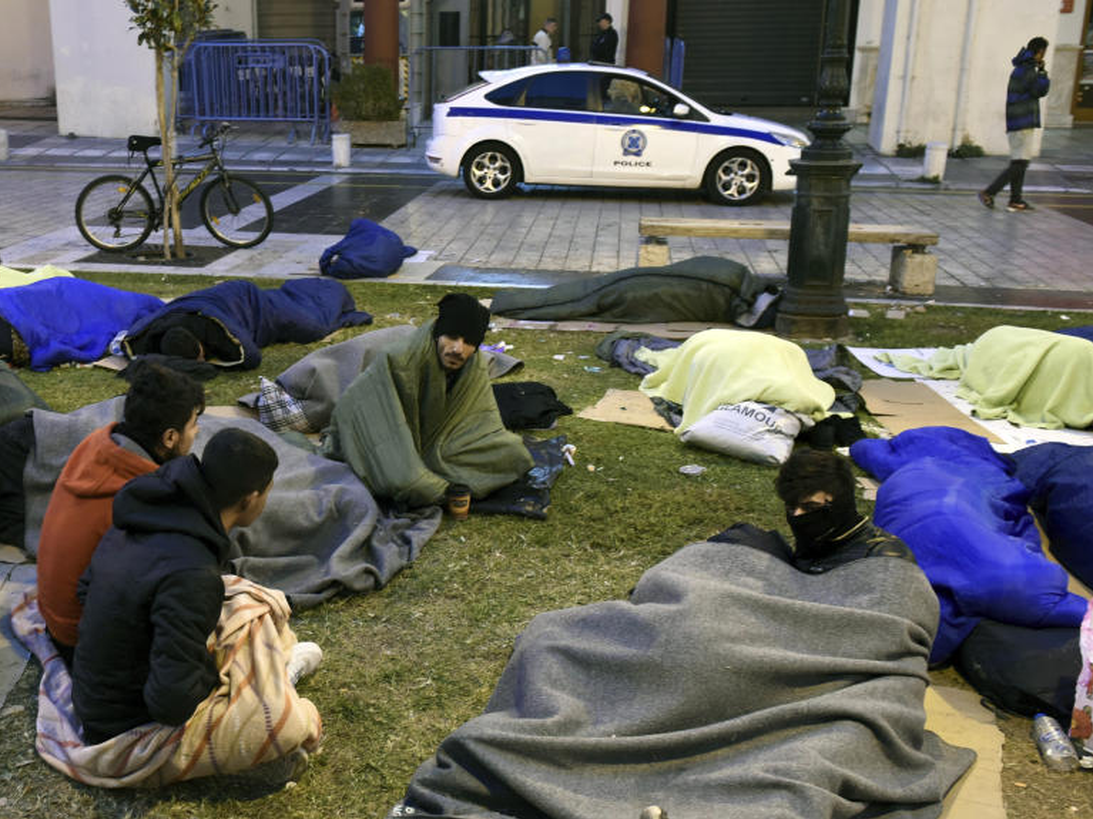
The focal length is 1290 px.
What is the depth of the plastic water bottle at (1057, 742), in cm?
400.8
